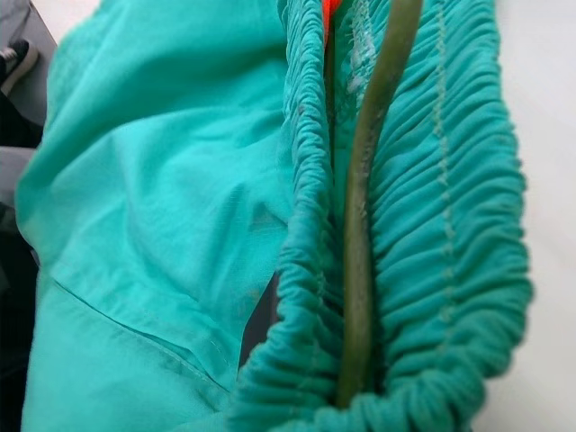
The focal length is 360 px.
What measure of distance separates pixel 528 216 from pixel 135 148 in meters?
0.172

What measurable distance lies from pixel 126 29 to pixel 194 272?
0.113m

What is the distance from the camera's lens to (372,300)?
0.244 ft

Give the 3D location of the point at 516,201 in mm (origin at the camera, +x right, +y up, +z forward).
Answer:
(44, 3, 67)

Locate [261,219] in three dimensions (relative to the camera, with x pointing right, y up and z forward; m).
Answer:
(-0.007, -0.001, 0.106)

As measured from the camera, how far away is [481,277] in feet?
0.207

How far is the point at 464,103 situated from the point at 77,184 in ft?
0.500

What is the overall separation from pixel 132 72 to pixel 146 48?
11mm

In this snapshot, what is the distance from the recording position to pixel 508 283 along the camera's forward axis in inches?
2.43

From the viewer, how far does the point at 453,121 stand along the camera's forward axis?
0.081 metres

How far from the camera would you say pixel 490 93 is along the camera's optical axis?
80 millimetres

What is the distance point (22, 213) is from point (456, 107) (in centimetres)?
18.6

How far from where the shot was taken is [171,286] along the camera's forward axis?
0.115 meters

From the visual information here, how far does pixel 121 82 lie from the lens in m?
0.145

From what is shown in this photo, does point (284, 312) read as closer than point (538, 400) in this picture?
Yes

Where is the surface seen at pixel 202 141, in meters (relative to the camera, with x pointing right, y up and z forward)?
(-0.031, 0.028, 0.134)

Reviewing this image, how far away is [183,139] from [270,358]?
0.098 m

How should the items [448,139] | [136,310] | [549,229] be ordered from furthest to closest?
[549,229]
[136,310]
[448,139]

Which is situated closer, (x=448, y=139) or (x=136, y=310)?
(x=448, y=139)

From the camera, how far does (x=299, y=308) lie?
2.75 inches

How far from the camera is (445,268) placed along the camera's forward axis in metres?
0.068

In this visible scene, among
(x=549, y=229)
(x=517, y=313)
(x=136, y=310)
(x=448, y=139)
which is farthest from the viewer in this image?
(x=549, y=229)

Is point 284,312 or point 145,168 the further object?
point 145,168
